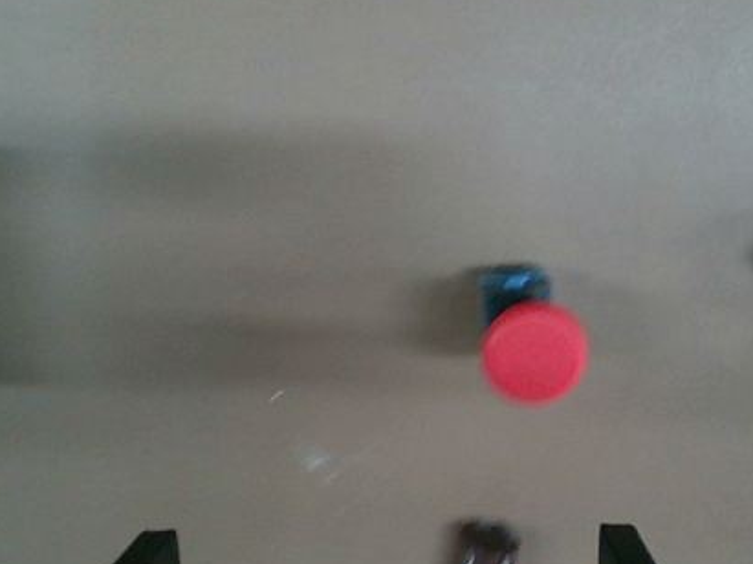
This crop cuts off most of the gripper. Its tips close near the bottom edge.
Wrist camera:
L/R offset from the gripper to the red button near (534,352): right by 4.6 cm
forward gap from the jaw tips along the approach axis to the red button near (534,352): 10.2 cm
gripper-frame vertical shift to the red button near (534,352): up by 2.5 cm
